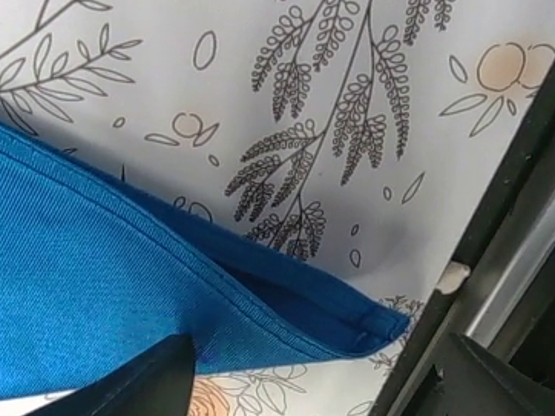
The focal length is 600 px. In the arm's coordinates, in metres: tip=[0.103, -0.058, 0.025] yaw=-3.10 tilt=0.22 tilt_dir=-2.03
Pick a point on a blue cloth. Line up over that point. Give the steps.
Blue cloth: at (3, 272)
Going straight down, the gripper lands at: (316, 349)
Gap right in the picture ≈ -0.071 m
Gap up in the picture ≈ 0.021 m
Picture right, in the arm's axes = (cos(yaw), sin(yaw)) = (cos(-3.10), sin(-3.10)) = (-0.999, -0.042)
Picture up, in the arm's axes = (-sin(yaw), cos(yaw)) = (0.042, -0.999)
Move = gap right × picture right + gap up × picture up = -0.071 × (-0.999, -0.042) + 0.021 × (0.042, -0.999) = (0.072, -0.018) m
New position = tip + move = (0.103, -0.058) + (0.072, -0.018) = (0.175, -0.076) m
Distance to move = √(0.072² + (-0.018)²) = 0.074 m
Lined up to begin with (within 0.02 m)? 0.074 ≥ 0.02, so no
